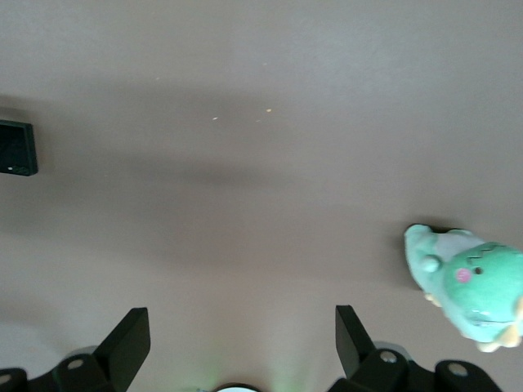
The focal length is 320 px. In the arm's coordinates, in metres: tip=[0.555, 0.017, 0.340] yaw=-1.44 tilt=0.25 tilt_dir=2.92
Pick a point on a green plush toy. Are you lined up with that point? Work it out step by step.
Green plush toy: at (470, 282)
Going straight down, the gripper lands at: (273, 160)
Gap right in the image ≈ 0.238 m
Gap up in the image ≈ -0.109 m
Image right, in the arm's axes = (cos(yaw), sin(yaw)) = (cos(-1.44), sin(-1.44)) = (0.130, -0.991)
Image up, in the arm's axes = (-sin(yaw), cos(yaw)) = (0.991, 0.130)
Move = gap right × image right + gap up × image up = 0.238 × (0.130, -0.991) + (-0.109) × (0.991, 0.130) = (-0.077, -0.250) m
New position = tip + move = (0.555, 0.017) + (-0.077, -0.250) = (0.478, -0.233) m
Distance to move = √((-0.077)² + (-0.250)²) = 0.262 m
Lined up (within 0.02 m)? 0.262 ≥ 0.02, so no
